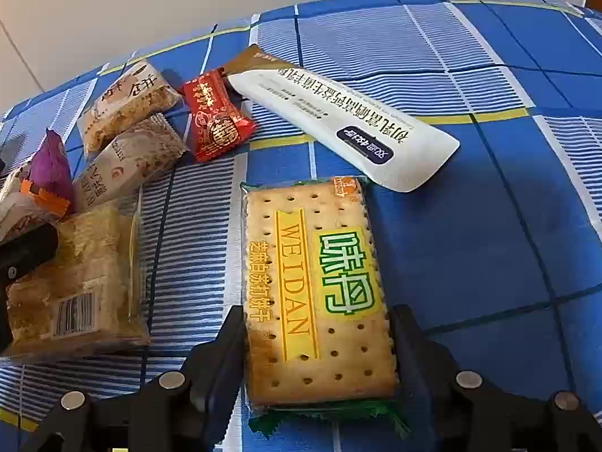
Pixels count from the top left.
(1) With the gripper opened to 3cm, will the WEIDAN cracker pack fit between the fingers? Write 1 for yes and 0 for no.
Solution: 0
